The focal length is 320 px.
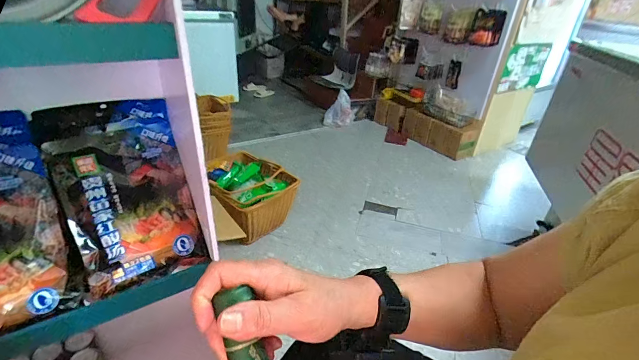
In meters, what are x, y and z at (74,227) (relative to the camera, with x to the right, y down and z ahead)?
(-0.376, 0.073, 0.497)

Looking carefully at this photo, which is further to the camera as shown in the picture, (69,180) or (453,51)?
(453,51)

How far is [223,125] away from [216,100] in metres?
0.41

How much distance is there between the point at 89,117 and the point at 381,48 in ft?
8.47

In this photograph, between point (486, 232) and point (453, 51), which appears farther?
point (453, 51)

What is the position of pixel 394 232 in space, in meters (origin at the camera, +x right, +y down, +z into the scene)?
(0.375, 0.262, 1.631)

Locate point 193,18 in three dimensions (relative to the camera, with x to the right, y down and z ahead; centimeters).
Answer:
(-81.0, -103.4, 208.0)

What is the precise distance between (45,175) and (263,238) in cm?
107.7

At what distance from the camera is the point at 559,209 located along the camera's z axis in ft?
5.54

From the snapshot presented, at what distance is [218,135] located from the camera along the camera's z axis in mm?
1997

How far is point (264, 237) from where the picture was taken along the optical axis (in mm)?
1521

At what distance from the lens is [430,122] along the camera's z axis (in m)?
2.32

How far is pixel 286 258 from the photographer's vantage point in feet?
4.70

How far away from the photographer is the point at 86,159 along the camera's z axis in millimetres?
527

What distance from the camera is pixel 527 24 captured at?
1665 millimetres

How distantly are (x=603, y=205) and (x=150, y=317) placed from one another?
2.868 feet

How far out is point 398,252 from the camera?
1.50m

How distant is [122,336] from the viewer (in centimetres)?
74.4

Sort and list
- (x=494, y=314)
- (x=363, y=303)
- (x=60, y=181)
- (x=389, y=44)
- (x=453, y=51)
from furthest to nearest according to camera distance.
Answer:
1. (x=389, y=44)
2. (x=453, y=51)
3. (x=60, y=181)
4. (x=494, y=314)
5. (x=363, y=303)

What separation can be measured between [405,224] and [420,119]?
1020mm

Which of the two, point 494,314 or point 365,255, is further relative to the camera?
point 365,255

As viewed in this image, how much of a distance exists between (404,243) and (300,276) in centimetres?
140.6

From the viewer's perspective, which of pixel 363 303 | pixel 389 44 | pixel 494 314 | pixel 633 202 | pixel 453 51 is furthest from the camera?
pixel 389 44
